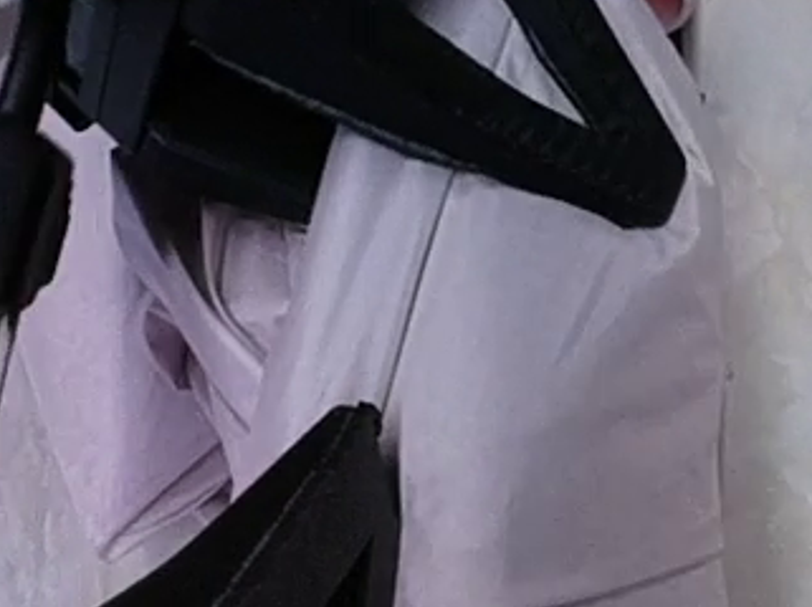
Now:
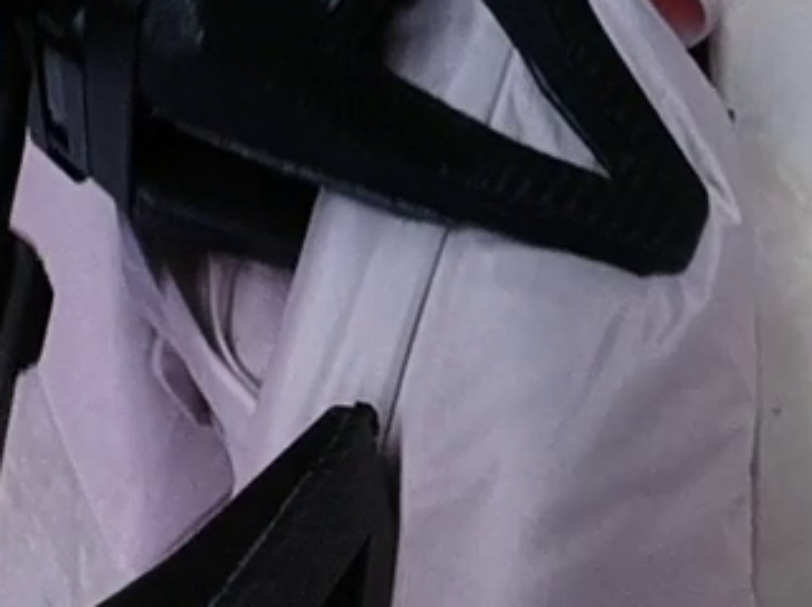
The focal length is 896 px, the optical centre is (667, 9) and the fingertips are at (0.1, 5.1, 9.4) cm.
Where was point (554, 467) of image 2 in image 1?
[545, 406]
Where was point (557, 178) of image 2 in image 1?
[556, 129]
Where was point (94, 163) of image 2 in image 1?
[105, 106]
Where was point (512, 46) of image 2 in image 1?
[511, 16]
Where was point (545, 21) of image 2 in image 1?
out of view
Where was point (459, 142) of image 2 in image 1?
[470, 89]
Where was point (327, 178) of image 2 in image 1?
[346, 116]
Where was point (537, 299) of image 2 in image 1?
[534, 242]
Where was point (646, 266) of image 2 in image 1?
[630, 220]
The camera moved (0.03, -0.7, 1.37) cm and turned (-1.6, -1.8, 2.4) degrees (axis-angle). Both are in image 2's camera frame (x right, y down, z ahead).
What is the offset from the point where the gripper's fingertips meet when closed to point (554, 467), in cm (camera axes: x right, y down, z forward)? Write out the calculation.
In image 1: (545, 406)
Lens distortion: too large to triangulate
Depth by eye ~ 10.3 cm
Right of the camera ~ -1.4 cm
Down from the camera ~ 5.8 cm
From the fingertips = (right, down, depth) - fingertips = (-1.4, 5.8, 10.3) - (0.1, 5.1, 9.4) = (-1.5, 0.7, 0.9) cm
Would closing now pinch that exact spot? maybe
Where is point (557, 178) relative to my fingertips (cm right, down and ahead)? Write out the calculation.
In image 1: (556, 129)
Lens distortion: small
With the camera's turn undone = (556, 129) rotated by (1.6, 1.8, -2.4) degrees = (589, 107)
Parallax in y = 107 - 178 = -71 px
Pixels from centre = 107 - 9 = 98 px
Depth = (focal length * move down - pixels from centre * move ahead) / parallax = (896 * (-0.7) - 98 * 1.37) / (-71) = (-627.2 - 134.26) / (-71) = -761.46 / (-71) = 10.7 cm
Right of the camera = (x - centre x) * depth / focal length = (557 - 667) * 10.7 / 896 = -1.3 cm
Down from the camera = (y - centre y) * depth / focal length = (178 - 9) * 10.7 / 896 = 2.0 cm
From the fingertips = (right, down, depth) - fingertips = (-1.3, 2.0, 10.7) - (0.1, 5.1, 9.4) = (-1.4, -3.1, 1.3) cm
Would closing now pinch that exact spot? no
